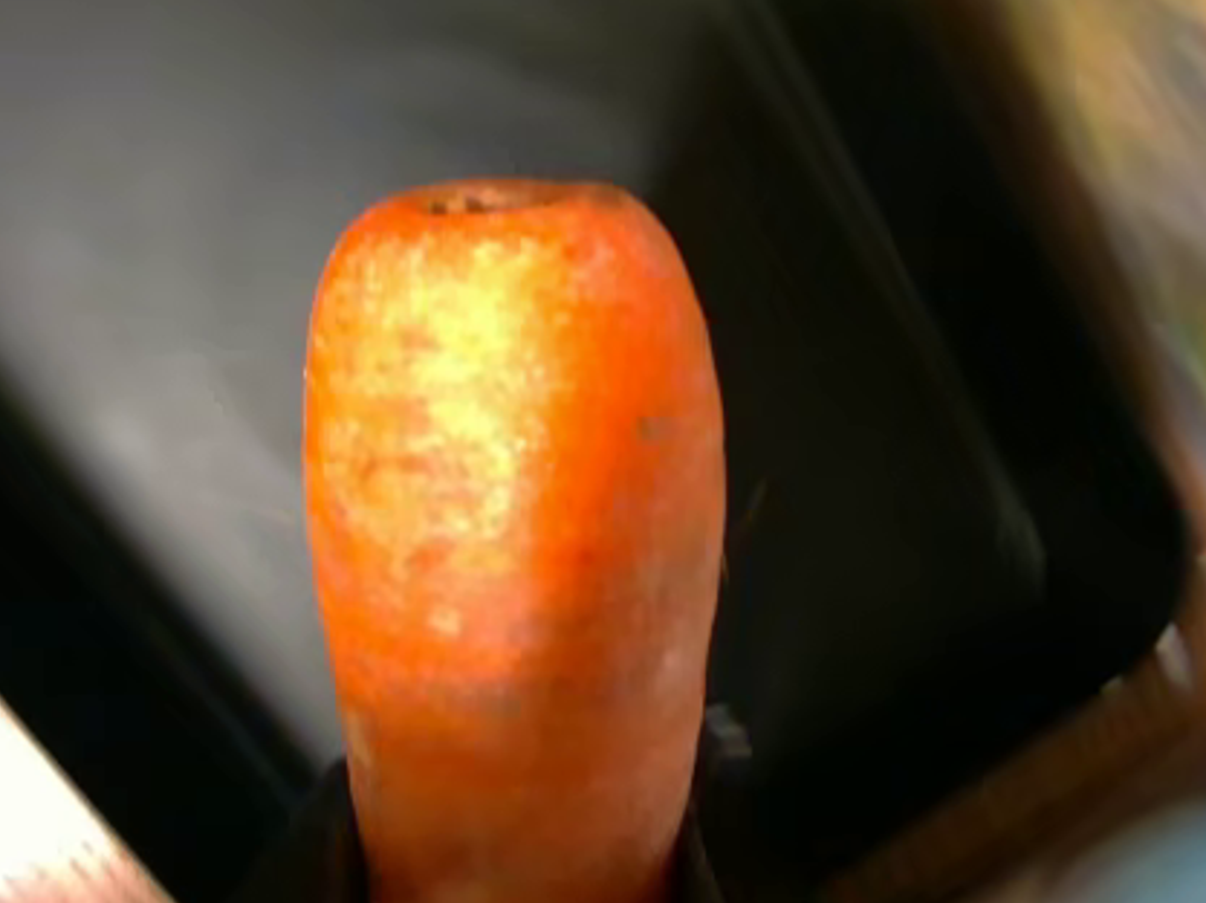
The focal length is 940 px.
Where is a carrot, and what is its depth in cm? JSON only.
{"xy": [510, 392], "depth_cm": 6.3}
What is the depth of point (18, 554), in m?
0.186
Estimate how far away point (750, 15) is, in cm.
17.8
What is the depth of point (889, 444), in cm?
19.7
